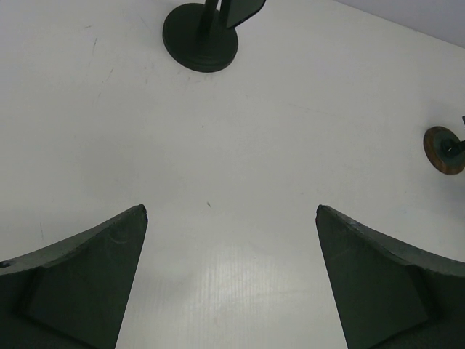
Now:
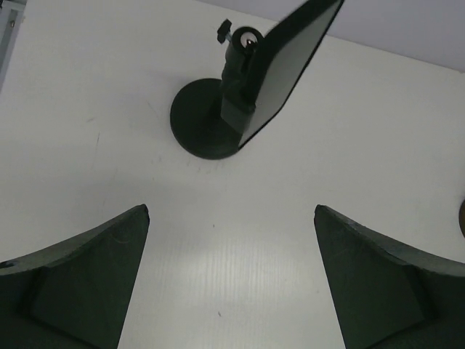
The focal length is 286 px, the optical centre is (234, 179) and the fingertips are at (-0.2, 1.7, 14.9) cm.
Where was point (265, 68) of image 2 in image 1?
out of view
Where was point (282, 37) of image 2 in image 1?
out of view
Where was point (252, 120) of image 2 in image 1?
out of view
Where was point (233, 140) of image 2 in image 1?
[222, 52]
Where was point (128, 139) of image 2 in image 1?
[122, 47]
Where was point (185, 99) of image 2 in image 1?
[176, 16]
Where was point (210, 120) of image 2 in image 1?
[199, 34]
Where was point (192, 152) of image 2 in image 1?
[183, 62]
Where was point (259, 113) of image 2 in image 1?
out of view
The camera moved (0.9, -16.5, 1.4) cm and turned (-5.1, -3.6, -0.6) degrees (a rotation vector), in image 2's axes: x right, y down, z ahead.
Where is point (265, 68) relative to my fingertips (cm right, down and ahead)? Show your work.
In image 1: out of view, so can't triangulate
Estimated depth ≈ 16.1 cm
Right of the camera = (x - centre x) · depth / focal length = (265 - 234) · 16.1 / 286 = 1.7 cm
Down from the camera = (y - centre y) · depth / focal length = (68 - 179) · 16.1 / 286 = -6.2 cm
From the fingertips = (right, down, depth) - fingertips = (1.7, -6.2, 16.1) - (-0.2, 1.7, 14.9) = (1.9, -7.9, 1.2) cm
If I closed now, would that point be between the fingertips? no
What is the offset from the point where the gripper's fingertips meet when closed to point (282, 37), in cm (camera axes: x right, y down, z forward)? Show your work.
In image 1: out of view, so can't triangulate
Estimated depth ≈ 15.3 cm
Right of the camera = (x - centre x) · depth / focal length = (282 - 234) · 15.3 / 286 = 2.6 cm
Down from the camera = (y - centre y) · depth / focal length = (37 - 179) · 15.3 / 286 = -7.6 cm
From the fingertips = (right, down, depth) - fingertips = (2.6, -7.6, 15.3) - (-0.2, 1.7, 14.9) = (2.8, -9.3, 0.4) cm
If I closed now, would that point be between the fingertips? no
